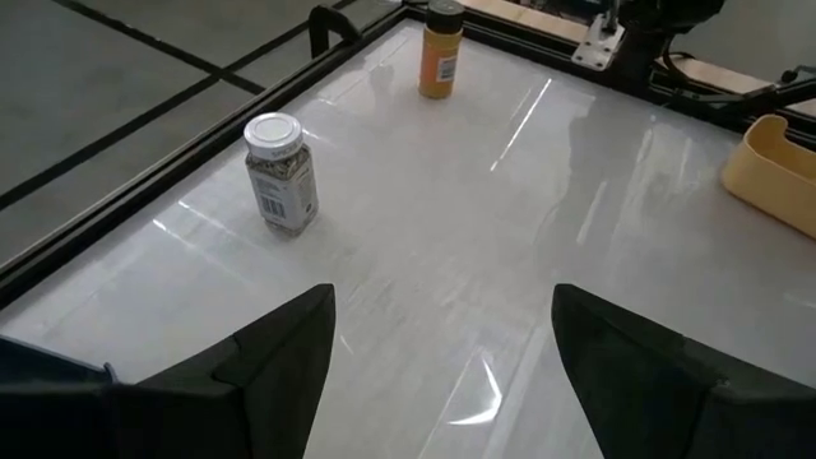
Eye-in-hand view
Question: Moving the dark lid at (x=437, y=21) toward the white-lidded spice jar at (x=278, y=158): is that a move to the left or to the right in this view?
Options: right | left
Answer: left

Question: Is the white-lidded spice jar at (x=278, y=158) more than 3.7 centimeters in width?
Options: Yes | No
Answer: Yes

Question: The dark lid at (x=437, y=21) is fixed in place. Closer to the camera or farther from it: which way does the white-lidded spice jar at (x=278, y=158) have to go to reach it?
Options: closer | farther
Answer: farther

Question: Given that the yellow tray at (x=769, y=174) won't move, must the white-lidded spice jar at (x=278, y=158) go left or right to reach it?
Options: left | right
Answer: right

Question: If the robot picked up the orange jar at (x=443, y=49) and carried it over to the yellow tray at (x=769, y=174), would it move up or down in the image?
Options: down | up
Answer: down

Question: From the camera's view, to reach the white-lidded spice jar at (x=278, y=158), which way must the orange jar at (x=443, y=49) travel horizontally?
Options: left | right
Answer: left

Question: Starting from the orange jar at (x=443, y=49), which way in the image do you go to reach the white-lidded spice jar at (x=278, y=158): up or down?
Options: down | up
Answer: down

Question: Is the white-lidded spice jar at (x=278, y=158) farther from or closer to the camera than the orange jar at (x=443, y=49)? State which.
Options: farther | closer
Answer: closer

